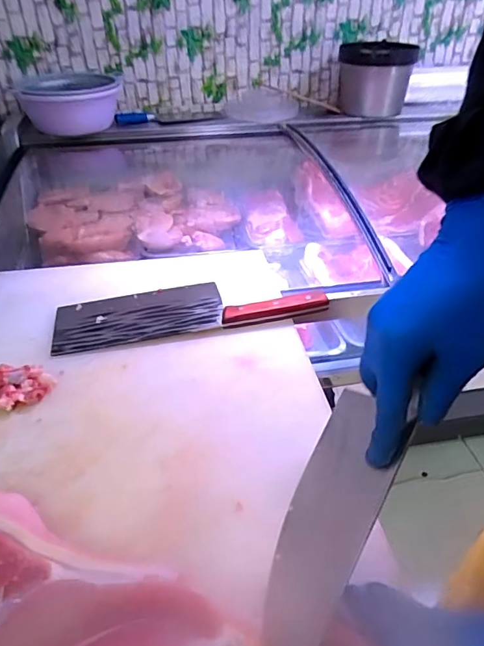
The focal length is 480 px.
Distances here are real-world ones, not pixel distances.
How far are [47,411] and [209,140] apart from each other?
3.467 ft

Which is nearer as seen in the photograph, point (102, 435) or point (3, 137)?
point (102, 435)

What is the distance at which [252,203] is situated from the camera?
140.1 centimetres

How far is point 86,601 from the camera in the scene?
29.2cm

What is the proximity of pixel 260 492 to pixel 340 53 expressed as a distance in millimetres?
1431

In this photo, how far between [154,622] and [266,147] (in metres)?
1.291

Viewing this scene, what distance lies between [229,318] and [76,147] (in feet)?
3.103

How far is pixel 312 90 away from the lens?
1534 millimetres

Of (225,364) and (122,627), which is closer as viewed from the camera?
(122,627)

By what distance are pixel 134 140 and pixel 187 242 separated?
1.130 feet

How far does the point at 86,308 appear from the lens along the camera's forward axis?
2.024 feet

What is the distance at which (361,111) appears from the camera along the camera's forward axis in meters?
1.515

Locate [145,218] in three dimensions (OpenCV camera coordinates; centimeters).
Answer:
(-26.1, -28.1, 129.1)

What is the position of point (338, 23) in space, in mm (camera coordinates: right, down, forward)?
(296, -922, 1482)

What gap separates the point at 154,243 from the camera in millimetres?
1227

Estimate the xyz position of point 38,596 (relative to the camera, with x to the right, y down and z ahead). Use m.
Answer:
(-0.126, 0.170, 0.297)

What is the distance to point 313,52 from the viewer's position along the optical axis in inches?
58.35

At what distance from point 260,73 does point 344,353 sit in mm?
1024

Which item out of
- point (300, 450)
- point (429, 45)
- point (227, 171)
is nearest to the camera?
point (300, 450)

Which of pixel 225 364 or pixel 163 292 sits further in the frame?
pixel 163 292

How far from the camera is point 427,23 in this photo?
1511 mm

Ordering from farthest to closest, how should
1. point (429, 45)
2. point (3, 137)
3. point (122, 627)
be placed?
point (429, 45)
point (3, 137)
point (122, 627)

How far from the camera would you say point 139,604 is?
291 mm
